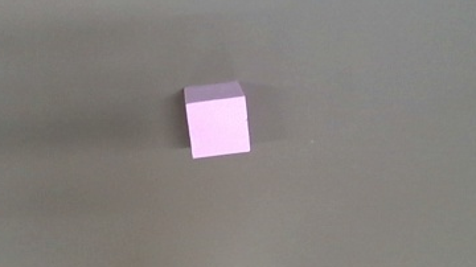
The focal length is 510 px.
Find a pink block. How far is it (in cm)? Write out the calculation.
Position in the image: (216, 107)
Edges: (213, 85), (221, 153)
Apparent span = sqrt((221 - 213)**2 + (153 - 85)**2) = 68 px
Physical span ~ 7.4 cm
Distance = focal length * physical span / apparent span = 510 * 7.4 / 68 = 55.5 cm
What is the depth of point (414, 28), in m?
0.55
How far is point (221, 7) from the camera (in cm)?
54.3
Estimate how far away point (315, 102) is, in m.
0.57
